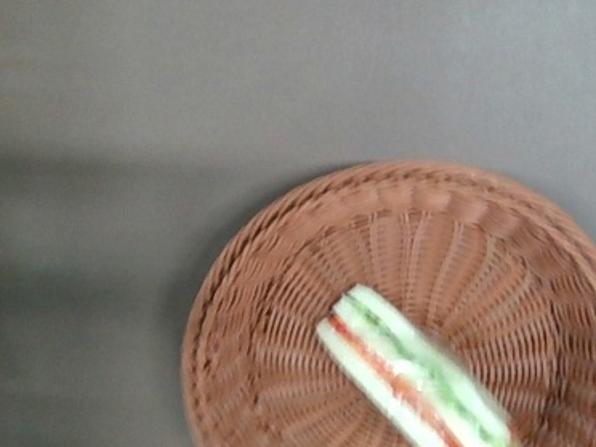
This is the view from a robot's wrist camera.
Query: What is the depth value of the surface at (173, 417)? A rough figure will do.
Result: about 479 mm
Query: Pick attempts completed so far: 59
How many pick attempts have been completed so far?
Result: 59 pick attempts
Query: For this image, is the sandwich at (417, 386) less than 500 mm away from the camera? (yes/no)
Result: yes
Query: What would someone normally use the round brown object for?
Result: It is normally used for holding or serving things such as bread or fruit.
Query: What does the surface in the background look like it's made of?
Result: A smooth, plain grey material, hard to tell exactly
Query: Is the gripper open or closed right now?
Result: I can't tell, because no part of the gripper is visible in the photo.
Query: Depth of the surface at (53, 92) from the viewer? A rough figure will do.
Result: about 432 mm
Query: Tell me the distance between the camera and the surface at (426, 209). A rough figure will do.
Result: about 411 mm
